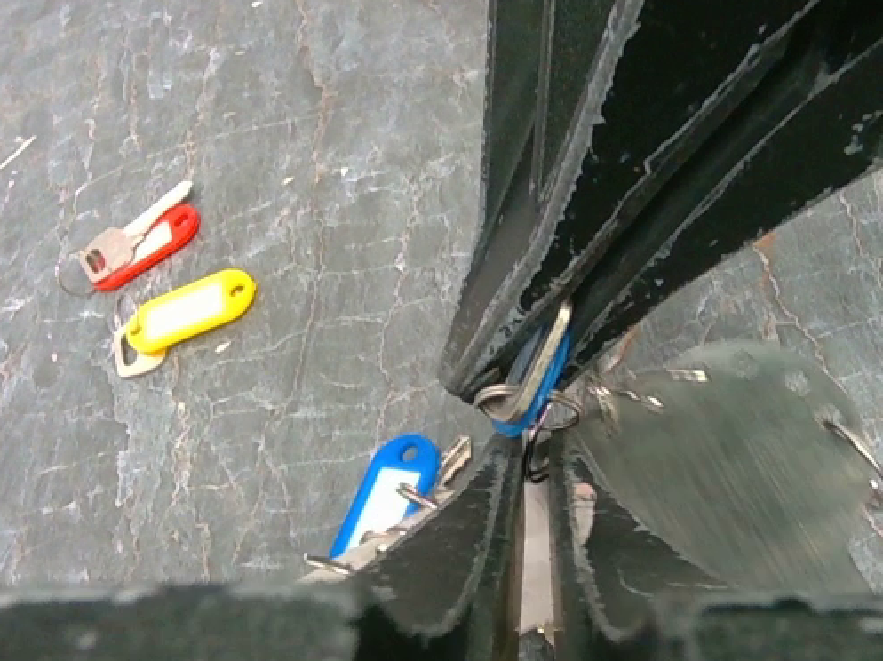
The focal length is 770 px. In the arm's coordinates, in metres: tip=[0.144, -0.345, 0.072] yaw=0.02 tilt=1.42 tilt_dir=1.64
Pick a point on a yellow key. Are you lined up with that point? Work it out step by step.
Yellow key: pixel (206, 302)
Going straight down, the gripper lands at: (536, 445)
Offset right in the picture ≈ -0.137 m
Offset up in the picture ≈ 0.091 m
Picture right, in the arm's axes = (cos(yaw), sin(yaw)) = (cos(0.02), sin(0.02)) = (1.000, 0.020)
Picture up, in the arm's axes = (-sin(yaw), cos(yaw)) = (-0.020, 1.000)
Move = offset right · picture right + offset up · picture up = -0.137 · (1.000, 0.020) + 0.091 · (-0.020, 1.000) = (-0.139, 0.088) m
Goal = tip + move = (0.144, -0.345) + (-0.139, 0.088) = (0.005, -0.257) m
Length of the move = √((-0.139)² + 0.088²) = 0.165 m
Lined up (within 0.02 m)? 0.165 ≥ 0.02, so no
